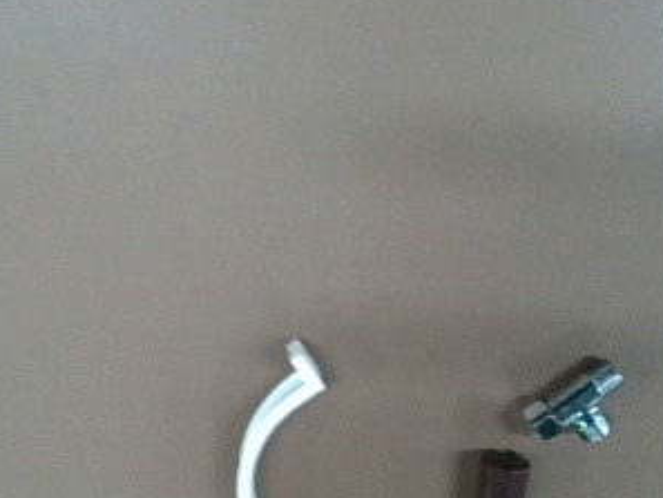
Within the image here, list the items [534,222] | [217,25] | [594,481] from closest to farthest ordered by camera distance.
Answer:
[217,25]
[534,222]
[594,481]

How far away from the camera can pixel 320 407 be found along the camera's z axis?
0.509 metres

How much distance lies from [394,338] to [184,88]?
7.10 inches

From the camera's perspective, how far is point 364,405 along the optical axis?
51.1cm

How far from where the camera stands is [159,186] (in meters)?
0.478

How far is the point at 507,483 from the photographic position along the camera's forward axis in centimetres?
50.3

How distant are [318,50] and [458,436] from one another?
237 millimetres

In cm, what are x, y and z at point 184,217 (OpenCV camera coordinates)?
(-8.1, -1.6, 48.2)

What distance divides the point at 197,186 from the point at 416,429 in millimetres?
193

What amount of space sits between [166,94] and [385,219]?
13.5cm

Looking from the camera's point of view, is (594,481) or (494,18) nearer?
(494,18)

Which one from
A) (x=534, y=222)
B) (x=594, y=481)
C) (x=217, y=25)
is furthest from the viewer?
(x=594, y=481)

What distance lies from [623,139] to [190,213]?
23.9 cm

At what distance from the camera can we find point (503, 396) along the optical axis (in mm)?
514

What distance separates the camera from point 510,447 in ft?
1.709

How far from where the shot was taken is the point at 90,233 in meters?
0.481

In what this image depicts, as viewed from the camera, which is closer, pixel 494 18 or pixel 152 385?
pixel 494 18

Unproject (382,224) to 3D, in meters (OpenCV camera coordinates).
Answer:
(0.028, -0.013, 0.488)

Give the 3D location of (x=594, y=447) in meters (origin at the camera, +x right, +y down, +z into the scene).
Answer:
(0.162, 0.122, 0.524)

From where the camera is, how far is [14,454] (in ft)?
1.663

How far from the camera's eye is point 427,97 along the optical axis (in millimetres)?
475

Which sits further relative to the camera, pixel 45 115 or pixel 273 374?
pixel 273 374
